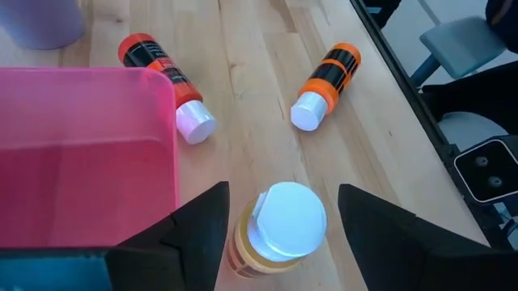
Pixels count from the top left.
Looking down from my wrist, is the white cap at (195, 118) off to my left? (yes/no)
=> yes
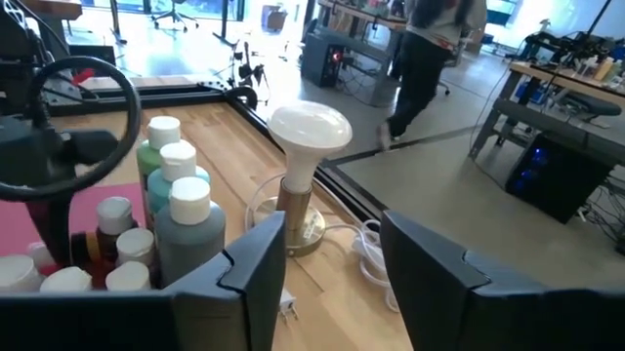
Looking down from my wrist, is the teal bottle at (179, 167) off to my left? (yes/no)
=> yes
